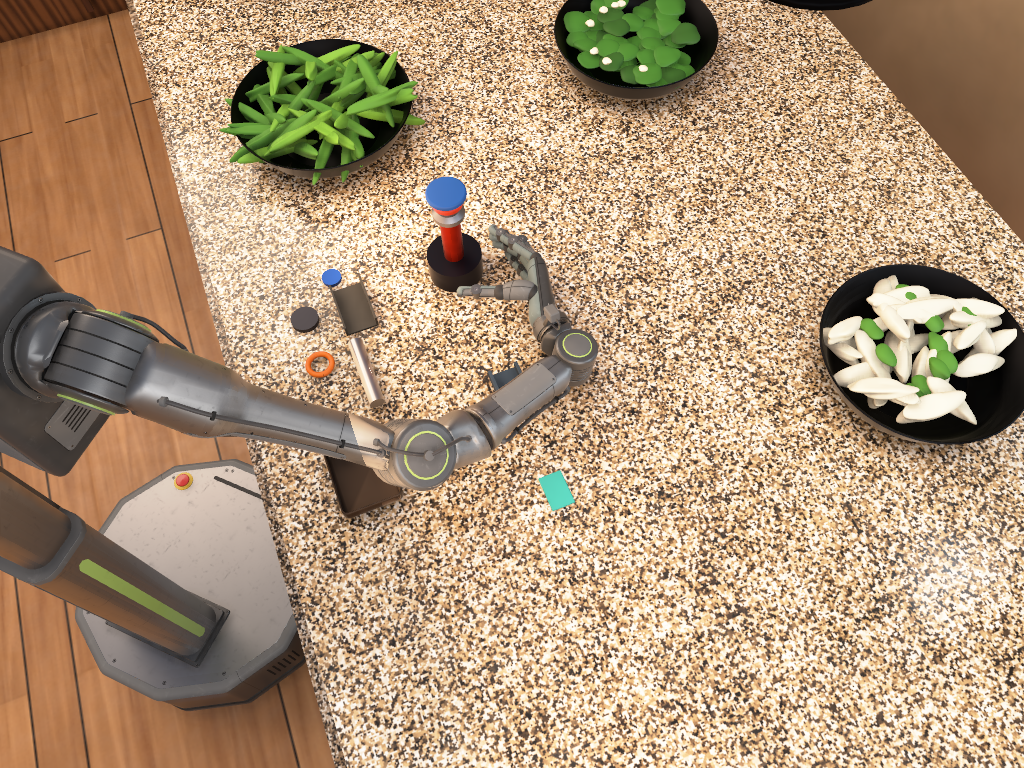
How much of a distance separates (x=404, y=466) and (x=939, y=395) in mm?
836

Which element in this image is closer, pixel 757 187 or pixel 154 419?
pixel 154 419

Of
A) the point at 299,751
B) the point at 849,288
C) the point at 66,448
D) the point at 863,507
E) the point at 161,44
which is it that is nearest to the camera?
the point at 66,448

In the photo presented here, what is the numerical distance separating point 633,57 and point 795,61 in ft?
1.21

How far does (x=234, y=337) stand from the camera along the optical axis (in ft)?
4.83

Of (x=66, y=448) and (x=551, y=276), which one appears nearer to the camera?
(x=66, y=448)

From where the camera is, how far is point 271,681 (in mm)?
2006

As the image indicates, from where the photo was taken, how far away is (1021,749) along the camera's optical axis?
44.70 inches

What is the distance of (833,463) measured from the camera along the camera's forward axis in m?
1.34

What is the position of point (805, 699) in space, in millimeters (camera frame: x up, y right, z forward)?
(-450, 418, 1171)

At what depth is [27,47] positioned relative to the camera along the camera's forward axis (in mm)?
3226

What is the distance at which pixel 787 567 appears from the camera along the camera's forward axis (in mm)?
1259

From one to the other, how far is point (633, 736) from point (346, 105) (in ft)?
4.12

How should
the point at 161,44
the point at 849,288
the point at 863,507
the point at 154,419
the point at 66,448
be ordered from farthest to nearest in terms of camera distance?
the point at 161,44 > the point at 849,288 > the point at 863,507 > the point at 66,448 > the point at 154,419

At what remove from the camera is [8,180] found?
2907mm

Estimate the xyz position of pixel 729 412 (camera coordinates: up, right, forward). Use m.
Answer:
(-0.048, 0.366, 1.383)

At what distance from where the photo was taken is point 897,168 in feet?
5.33

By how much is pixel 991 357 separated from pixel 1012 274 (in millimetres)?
255

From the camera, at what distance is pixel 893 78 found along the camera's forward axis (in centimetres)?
294.8

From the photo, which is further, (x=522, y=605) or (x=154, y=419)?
(x=522, y=605)

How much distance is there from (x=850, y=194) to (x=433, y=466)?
3.291ft

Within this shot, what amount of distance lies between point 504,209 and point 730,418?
1.940ft

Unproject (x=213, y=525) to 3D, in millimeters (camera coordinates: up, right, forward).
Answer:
(-350, -737, 2029)
